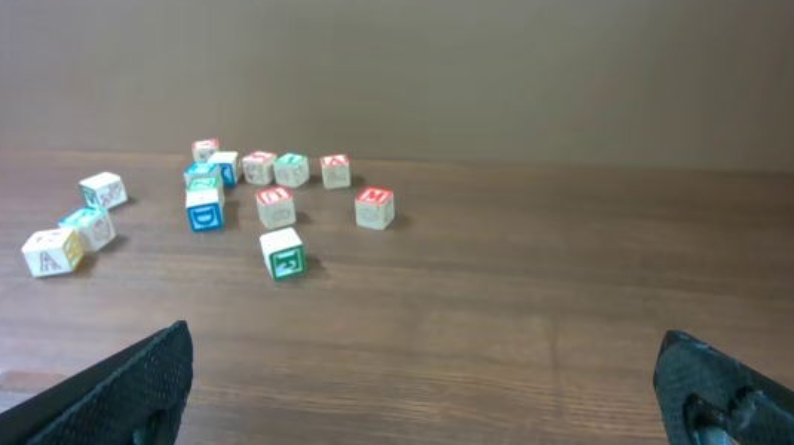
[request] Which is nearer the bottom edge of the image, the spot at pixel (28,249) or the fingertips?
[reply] The fingertips are closer to the bottom edge than the spot at pixel (28,249).
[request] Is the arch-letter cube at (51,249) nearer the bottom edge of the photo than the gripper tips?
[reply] No.
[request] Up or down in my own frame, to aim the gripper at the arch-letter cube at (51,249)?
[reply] In gripper coordinates, pointing straight at the arch-letter cube at (51,249) requires the gripper to move down.
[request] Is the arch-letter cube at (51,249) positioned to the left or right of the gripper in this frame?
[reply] Horizontally, the arch-letter cube at (51,249) is offset from the gripper to the left.
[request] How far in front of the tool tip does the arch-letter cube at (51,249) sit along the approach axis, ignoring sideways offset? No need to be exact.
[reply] Measured along the approach axis, the fingertips are short of the arch-letter cube at (51,249) by 0.27 m.
